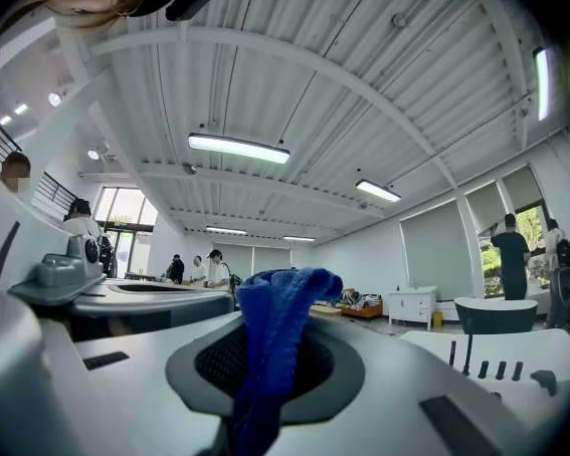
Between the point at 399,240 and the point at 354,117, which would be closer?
the point at 354,117

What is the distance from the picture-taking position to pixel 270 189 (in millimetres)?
2652

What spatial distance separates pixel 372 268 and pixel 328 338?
4876 millimetres

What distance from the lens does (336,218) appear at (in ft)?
14.757

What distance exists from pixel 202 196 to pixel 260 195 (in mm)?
1331

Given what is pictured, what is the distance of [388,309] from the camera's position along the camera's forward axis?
131.19 inches

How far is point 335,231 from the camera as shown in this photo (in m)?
5.276

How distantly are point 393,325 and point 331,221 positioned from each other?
10.637 ft

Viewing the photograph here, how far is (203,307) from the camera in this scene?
8.6cm

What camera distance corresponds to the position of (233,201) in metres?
3.419

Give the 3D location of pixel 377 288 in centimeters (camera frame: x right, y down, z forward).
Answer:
(261.8, 165.1, 379.9)

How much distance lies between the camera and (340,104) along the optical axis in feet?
4.818

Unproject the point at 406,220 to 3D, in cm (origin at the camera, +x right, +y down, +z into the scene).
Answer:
(321.4, -23.4, 353.8)

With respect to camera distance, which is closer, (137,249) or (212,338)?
(212,338)

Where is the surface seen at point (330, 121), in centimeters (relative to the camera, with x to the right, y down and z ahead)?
(58.0, -132.3, 168.1)

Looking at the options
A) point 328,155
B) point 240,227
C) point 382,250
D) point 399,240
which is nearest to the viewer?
point 328,155

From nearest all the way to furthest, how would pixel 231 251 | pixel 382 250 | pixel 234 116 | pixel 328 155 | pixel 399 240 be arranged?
pixel 234 116 → pixel 328 155 → pixel 399 240 → pixel 382 250 → pixel 231 251

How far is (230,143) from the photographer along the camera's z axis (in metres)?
1.526

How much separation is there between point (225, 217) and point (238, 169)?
6.701 ft

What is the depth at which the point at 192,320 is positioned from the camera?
78 millimetres

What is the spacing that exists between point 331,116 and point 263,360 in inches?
85.80

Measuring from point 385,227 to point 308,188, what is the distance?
270.7 cm

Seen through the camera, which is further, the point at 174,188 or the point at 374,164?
the point at 174,188
